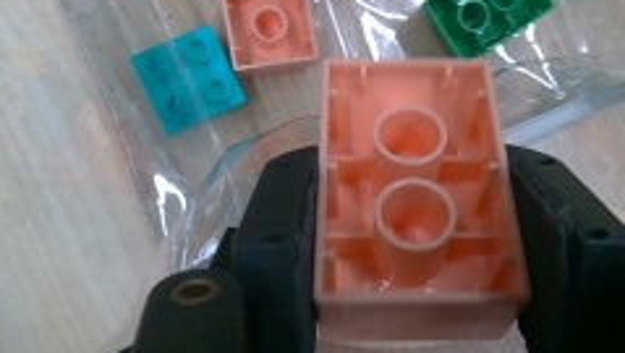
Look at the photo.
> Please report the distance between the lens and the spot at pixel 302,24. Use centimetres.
21.5 cm.
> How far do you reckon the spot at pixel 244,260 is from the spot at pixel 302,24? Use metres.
0.159 m.
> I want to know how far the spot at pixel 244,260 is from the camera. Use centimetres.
7.1 cm.
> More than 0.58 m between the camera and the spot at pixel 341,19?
Nope.
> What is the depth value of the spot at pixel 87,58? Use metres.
0.225 m.
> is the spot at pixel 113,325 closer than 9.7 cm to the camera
Nope.
